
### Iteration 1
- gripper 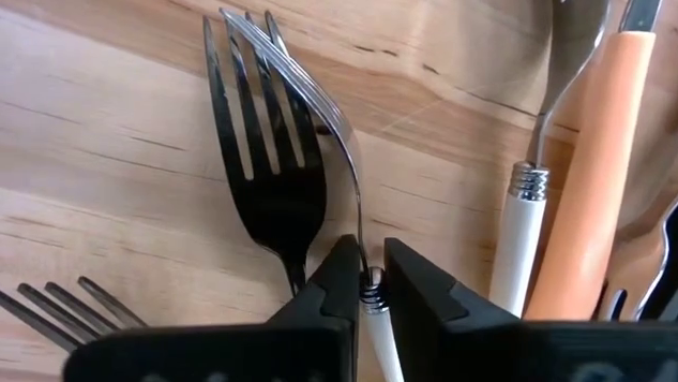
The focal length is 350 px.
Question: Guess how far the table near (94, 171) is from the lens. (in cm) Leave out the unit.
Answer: 9.3


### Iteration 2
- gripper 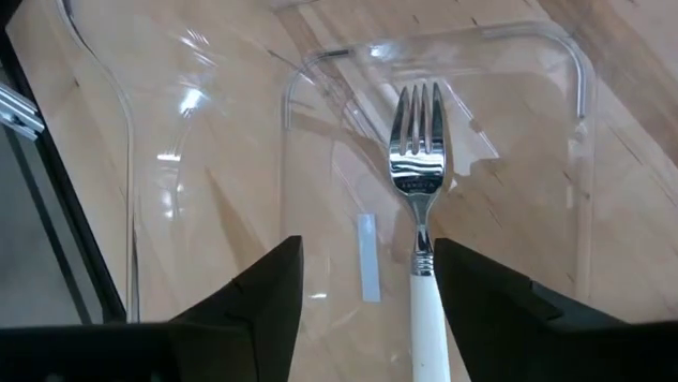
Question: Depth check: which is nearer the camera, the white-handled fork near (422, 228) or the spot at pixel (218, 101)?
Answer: white-handled fork near (422, 228)

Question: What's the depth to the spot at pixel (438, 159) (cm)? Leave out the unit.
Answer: 15.0

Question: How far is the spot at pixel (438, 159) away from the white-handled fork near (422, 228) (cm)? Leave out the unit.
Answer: 3.2


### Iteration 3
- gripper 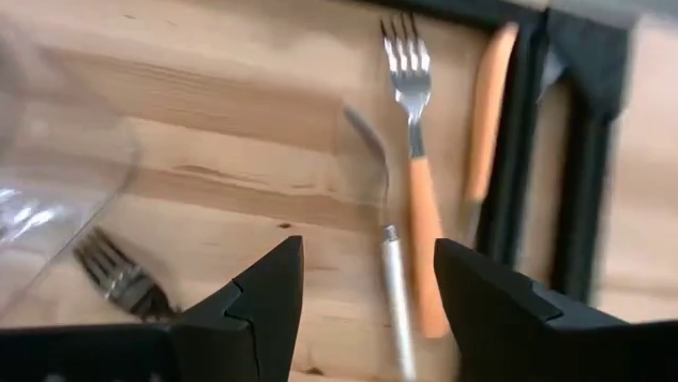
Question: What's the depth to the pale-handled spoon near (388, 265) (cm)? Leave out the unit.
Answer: 21.1

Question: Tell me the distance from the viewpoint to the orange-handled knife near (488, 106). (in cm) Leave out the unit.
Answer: 21.4


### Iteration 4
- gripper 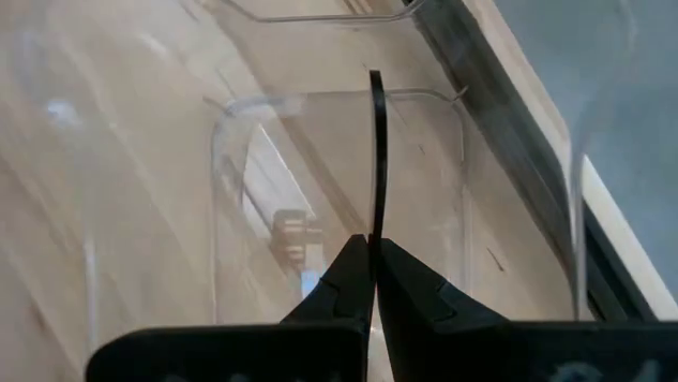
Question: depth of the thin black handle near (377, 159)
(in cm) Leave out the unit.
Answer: 18.8


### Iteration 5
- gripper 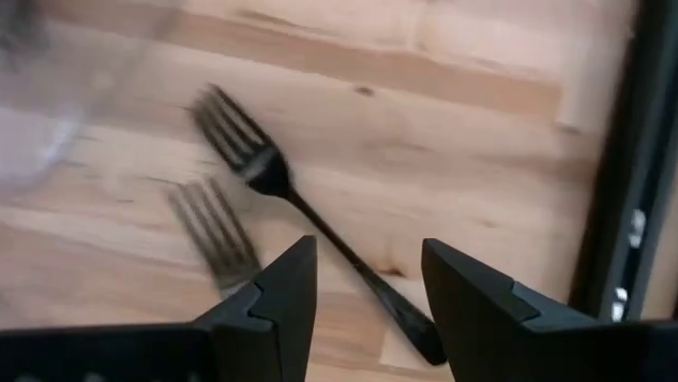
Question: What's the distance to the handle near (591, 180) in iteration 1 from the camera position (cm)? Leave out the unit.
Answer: 10.1

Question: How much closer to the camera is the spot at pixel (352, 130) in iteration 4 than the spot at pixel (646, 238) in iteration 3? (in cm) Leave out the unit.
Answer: 3.3

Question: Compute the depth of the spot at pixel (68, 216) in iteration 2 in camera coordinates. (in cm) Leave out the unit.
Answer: 27.2

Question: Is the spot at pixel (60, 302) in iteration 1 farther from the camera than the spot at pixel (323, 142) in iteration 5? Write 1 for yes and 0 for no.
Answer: 0

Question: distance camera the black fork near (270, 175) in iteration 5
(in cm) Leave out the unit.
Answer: 16.7

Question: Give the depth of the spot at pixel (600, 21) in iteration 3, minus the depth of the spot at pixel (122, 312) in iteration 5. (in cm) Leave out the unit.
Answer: 4.9

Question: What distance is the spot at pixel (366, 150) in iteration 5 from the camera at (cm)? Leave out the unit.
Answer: 16.7

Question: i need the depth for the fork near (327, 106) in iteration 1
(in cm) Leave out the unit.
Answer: 9.4

